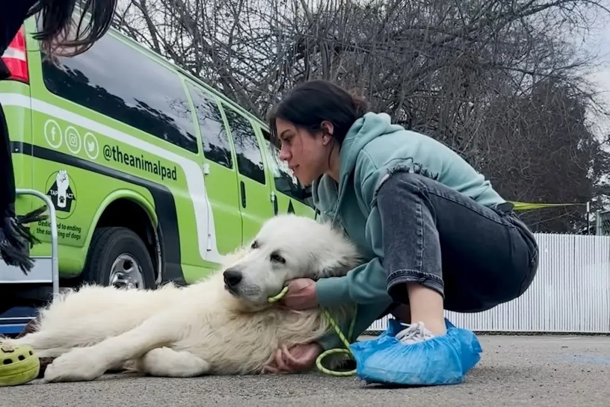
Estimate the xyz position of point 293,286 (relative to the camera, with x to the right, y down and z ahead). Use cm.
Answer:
(-4, 29, 261)

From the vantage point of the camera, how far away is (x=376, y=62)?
1242cm

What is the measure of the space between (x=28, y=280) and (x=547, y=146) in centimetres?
1492

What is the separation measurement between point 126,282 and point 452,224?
2411 millimetres

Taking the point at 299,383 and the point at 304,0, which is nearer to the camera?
the point at 299,383

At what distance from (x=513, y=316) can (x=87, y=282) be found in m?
8.44

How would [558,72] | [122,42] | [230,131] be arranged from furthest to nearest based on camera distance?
[558,72]
[230,131]
[122,42]

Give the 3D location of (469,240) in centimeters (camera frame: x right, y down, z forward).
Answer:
(52, 12, 238)

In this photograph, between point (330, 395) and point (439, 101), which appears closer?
point (330, 395)

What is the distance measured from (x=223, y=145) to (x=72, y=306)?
3.05m

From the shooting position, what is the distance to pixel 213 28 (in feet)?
38.0

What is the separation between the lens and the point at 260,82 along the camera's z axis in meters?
11.9

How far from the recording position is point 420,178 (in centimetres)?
230

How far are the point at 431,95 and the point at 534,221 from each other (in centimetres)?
804

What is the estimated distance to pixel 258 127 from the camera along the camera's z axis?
23.1 feet

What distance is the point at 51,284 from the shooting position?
11.0 feet

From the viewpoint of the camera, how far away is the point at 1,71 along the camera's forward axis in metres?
1.59

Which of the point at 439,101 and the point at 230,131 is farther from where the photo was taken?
the point at 439,101

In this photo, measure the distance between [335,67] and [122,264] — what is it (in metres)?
8.36

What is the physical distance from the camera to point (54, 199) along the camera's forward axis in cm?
342

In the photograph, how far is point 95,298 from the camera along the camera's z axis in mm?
2828

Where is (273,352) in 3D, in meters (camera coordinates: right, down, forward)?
(-0.11, 0.51, 2.59)

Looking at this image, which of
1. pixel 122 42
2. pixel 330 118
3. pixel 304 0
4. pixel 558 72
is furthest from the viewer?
pixel 558 72
